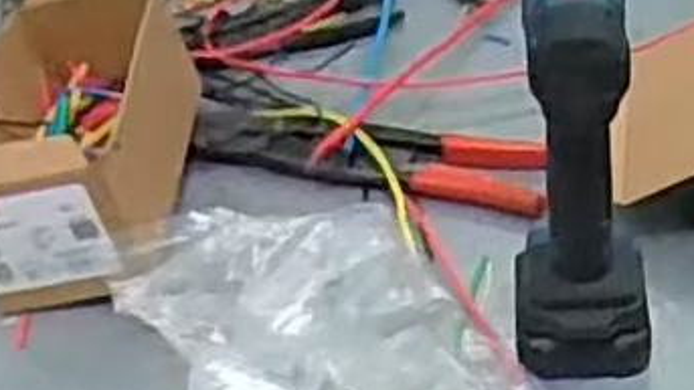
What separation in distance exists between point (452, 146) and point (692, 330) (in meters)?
0.213

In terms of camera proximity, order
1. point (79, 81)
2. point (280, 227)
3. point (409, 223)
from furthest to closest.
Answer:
point (79, 81)
point (409, 223)
point (280, 227)

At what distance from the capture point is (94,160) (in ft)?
2.517

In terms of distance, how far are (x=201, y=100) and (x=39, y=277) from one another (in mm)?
216

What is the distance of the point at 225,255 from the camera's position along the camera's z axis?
29.76 inches

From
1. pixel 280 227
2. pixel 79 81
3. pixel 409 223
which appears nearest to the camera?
pixel 280 227

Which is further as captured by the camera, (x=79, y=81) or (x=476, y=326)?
(x=79, y=81)

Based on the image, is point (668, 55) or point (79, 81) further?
point (79, 81)

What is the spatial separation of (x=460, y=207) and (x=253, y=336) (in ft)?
0.616

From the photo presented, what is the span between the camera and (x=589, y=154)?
64.6 centimetres

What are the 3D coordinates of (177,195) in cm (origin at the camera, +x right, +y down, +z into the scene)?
(-10.8, 0.1, 88.9)

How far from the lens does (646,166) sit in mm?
798

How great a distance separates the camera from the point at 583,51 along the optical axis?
1.945ft

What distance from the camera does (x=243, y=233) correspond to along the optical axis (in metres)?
0.760

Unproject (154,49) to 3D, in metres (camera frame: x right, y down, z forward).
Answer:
(-0.122, -0.093, 0.904)

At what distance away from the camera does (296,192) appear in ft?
2.889

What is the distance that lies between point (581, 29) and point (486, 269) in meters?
0.242

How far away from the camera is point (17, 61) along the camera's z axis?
0.943m

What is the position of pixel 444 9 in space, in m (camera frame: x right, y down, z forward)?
(0.076, -0.144, 1.056)

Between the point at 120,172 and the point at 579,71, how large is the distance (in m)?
0.293

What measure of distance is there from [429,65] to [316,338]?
31.8 centimetres

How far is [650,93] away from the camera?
2.782 feet

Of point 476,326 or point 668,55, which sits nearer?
point 476,326
